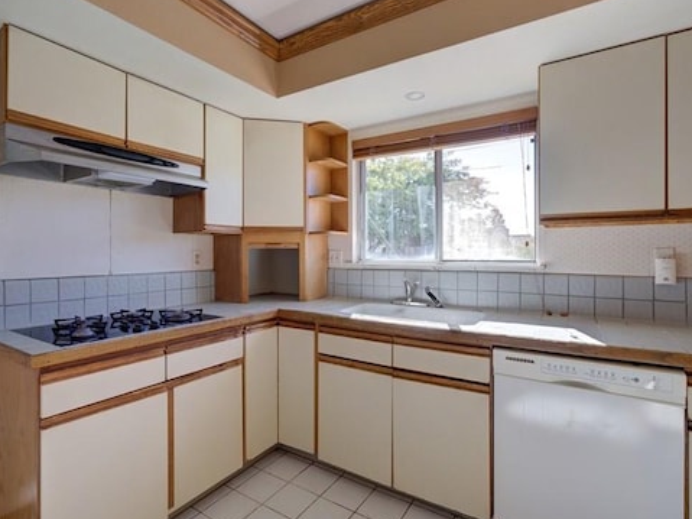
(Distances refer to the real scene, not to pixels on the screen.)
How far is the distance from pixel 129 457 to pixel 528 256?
7.56 ft

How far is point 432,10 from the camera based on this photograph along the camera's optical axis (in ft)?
5.31

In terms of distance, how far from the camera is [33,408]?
1265 millimetres

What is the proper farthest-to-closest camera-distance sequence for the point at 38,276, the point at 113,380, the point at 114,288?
the point at 114,288 → the point at 38,276 → the point at 113,380

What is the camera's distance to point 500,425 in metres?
1.64

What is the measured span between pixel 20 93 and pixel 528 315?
258 centimetres

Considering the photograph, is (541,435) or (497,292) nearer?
(541,435)

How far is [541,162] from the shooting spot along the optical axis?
1.84 meters

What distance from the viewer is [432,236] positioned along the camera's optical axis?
8.54 feet

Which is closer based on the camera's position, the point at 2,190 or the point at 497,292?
the point at 2,190

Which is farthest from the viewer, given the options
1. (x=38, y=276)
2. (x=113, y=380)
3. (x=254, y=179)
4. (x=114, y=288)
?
(x=254, y=179)

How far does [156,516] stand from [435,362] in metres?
1.42

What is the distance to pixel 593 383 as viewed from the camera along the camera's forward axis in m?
1.45

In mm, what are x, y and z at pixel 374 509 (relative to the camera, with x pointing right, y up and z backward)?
(138, -1241, -1868)

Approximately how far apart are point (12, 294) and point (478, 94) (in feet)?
8.57

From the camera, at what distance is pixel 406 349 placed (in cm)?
186

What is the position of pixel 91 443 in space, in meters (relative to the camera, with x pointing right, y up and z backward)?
(-0.98, -0.70, -1.40)

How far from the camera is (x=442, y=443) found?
1781 mm

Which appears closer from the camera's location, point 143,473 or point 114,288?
point 143,473

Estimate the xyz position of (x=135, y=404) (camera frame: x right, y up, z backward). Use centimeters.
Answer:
(-89, -61, -153)

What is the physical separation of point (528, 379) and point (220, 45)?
2.06m

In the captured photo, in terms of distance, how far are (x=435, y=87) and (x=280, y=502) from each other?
7.64ft

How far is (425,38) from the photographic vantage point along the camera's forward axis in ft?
5.40
